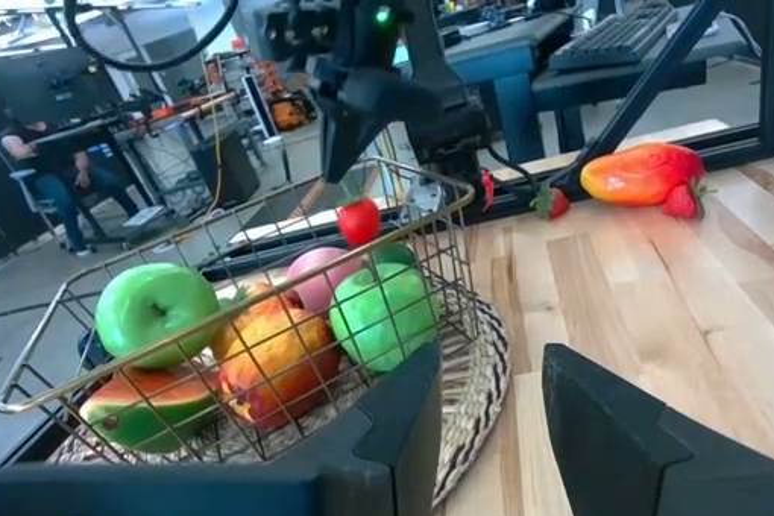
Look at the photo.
[request] need width of the orange-red toy pepper at (x=632, y=176)
Answer in mm. A rough figure will do. Use a full sentence.
[reply] A gripper closing on the orange-red toy pepper at (x=632, y=176) needs an opening of about 63 millimetres.
